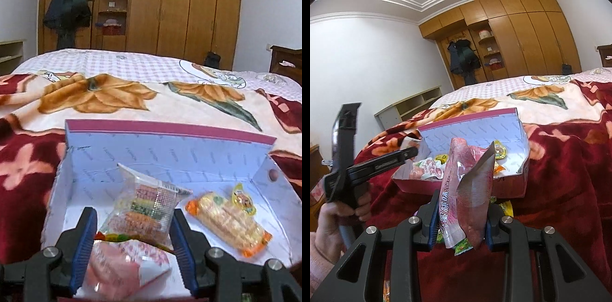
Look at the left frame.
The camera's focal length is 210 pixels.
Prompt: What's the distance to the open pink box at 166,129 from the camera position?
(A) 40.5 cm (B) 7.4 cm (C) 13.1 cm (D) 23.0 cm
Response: D

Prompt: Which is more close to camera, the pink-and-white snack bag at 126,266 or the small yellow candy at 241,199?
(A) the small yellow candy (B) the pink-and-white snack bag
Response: B

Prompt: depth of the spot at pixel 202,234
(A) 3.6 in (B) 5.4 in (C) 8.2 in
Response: A

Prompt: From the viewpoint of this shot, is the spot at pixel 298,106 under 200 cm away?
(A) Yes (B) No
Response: A

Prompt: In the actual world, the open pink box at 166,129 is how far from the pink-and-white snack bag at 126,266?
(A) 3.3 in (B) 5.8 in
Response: B

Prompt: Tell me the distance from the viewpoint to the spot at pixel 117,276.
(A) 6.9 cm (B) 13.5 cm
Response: B

